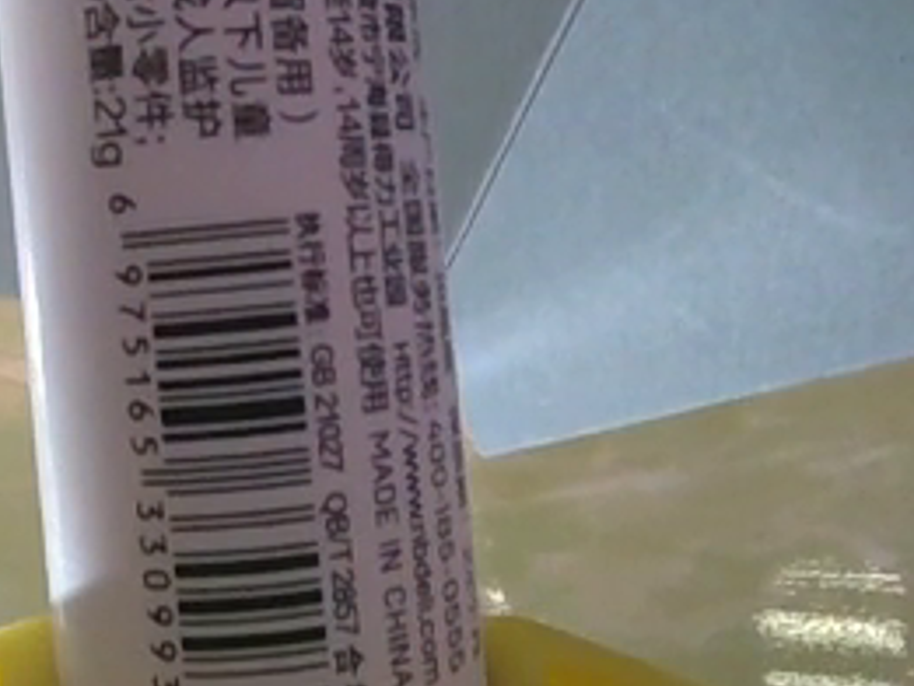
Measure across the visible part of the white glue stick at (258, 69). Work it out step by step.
True size ≈ 2.3 cm
Endpoints: (6, 94), (418, 54)
Size in pixels = √((418 - 6)² + (94 - 54)²) = 414 px
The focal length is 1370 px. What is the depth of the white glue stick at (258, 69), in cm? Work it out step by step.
Depth = focal length × true size / size in pixels = 1370 × 2.3 / 414 = 7.6 cm
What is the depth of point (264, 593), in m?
0.071
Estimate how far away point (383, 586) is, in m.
0.072
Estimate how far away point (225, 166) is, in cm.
7.1
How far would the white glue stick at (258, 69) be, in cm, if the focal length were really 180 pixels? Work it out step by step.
Depth = focal length × true size / size in pixels = 180 × 2.3 / 414 = 1.0 cm
